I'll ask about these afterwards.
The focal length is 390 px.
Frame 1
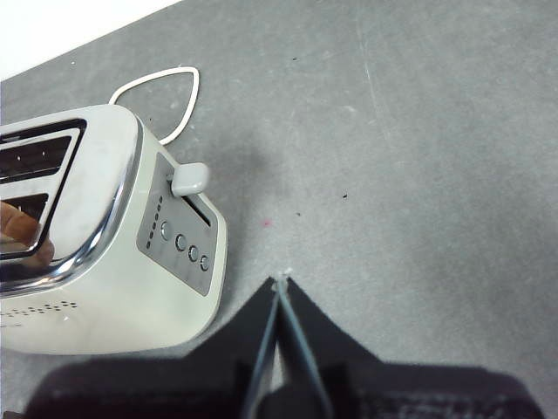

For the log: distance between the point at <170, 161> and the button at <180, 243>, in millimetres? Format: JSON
{"estimate_mm": 66}

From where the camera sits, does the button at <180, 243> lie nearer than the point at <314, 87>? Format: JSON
{"estimate": true}

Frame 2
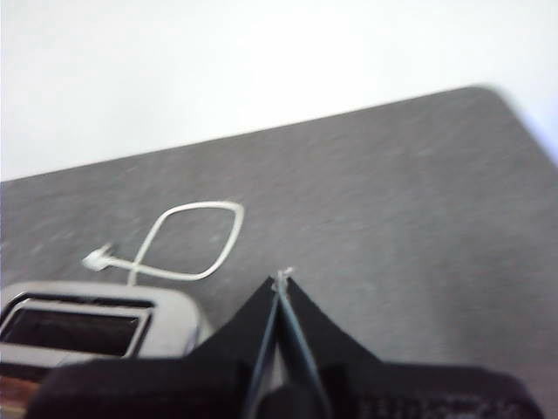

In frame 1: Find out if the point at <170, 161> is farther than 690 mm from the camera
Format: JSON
{"estimate": false}

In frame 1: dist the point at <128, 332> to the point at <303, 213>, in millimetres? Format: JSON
{"estimate_mm": 200}

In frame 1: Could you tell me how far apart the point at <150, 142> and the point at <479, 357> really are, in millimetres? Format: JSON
{"estimate_mm": 301}

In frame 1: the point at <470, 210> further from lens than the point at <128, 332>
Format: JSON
{"estimate": true}

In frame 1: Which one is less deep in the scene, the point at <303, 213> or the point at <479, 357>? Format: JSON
{"estimate": "point at <479, 357>"}

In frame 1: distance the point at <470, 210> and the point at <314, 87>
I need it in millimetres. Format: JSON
{"estimate_mm": 250}

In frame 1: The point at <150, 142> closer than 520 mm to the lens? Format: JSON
{"estimate": true}

